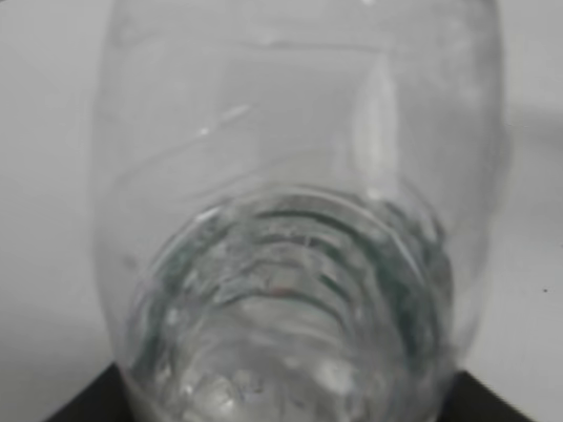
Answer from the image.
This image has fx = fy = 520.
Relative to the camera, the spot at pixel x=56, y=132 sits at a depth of 0.265 m.
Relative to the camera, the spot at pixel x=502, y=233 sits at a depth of 0.223 m.
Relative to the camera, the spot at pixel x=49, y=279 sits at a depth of 0.188 m.
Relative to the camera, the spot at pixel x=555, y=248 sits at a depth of 0.216 m.
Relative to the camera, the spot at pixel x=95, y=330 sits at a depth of 0.172 m.
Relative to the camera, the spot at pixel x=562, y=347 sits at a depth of 0.177 m.
